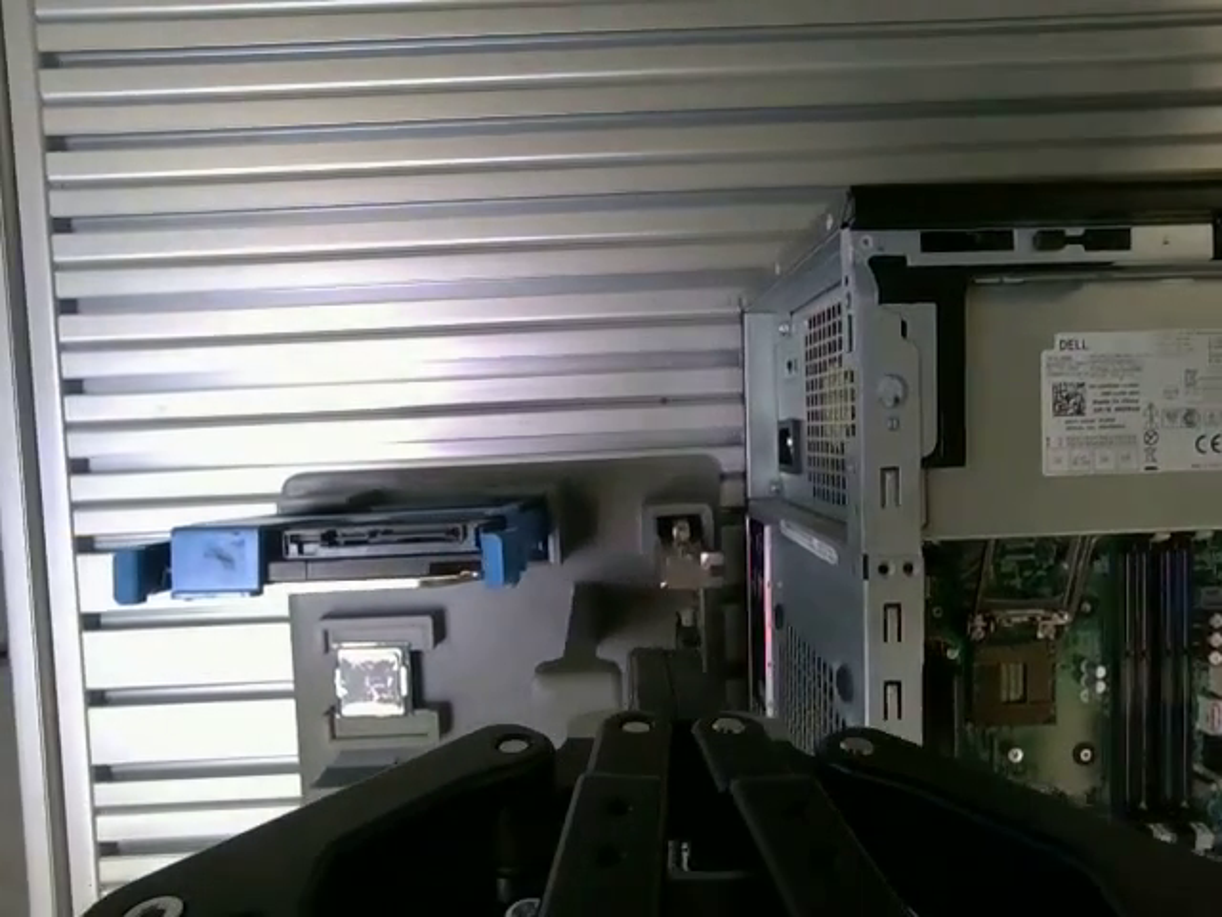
To fit around the silver processor chip, the fingers should spread 0.04 meters.
The range from the camera to the silver processor chip is 0.36 meters.
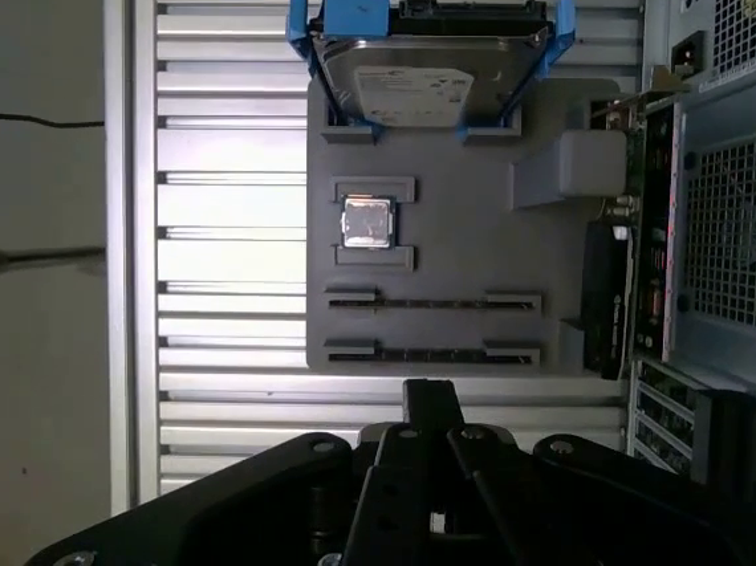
The range from the camera to the silver processor chip is 0.35 meters.
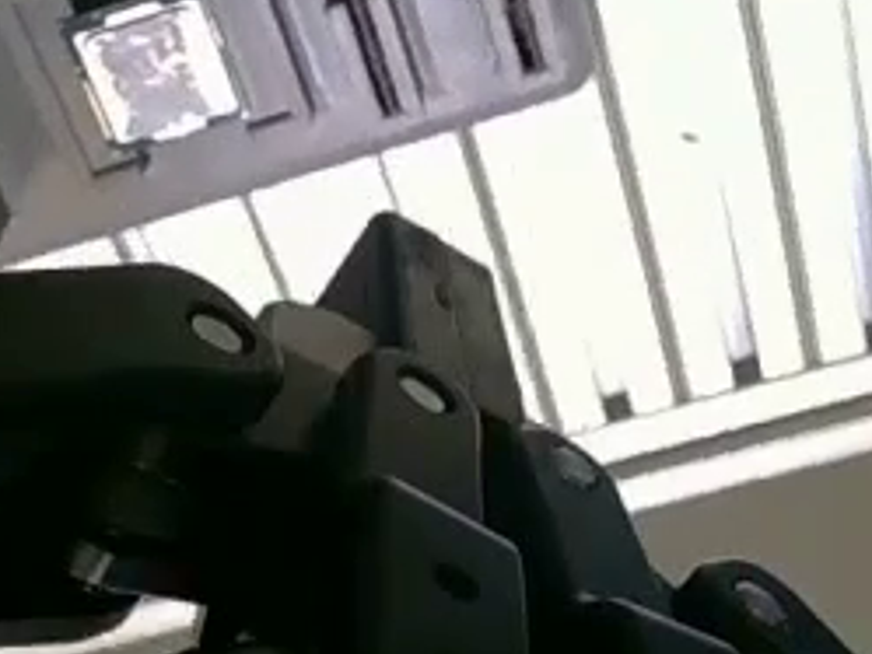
The range from the camera to the silver processor chip at (152, 61) is 0.34 meters.
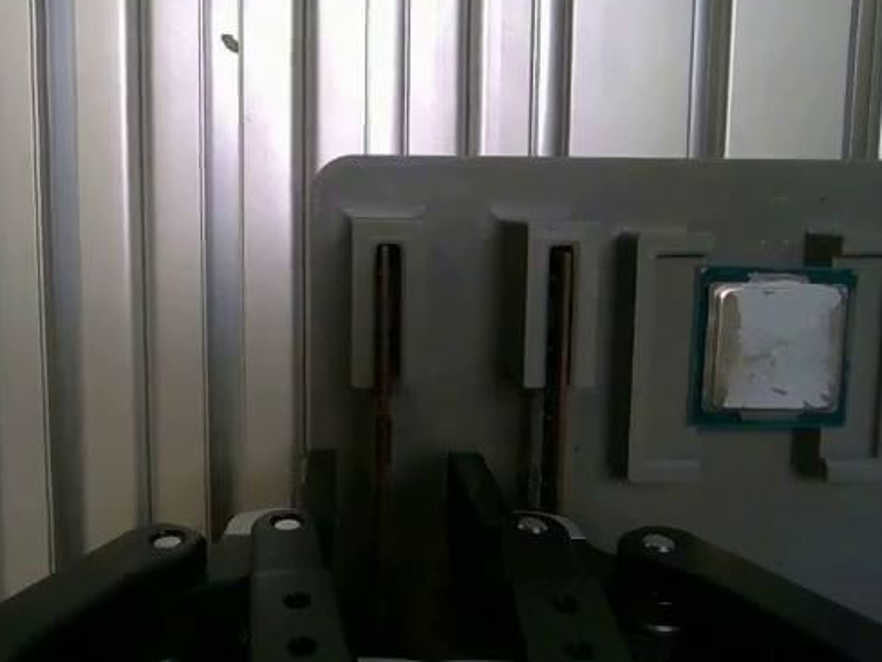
The range from the camera to the square silver processor chip is 0.16 meters.
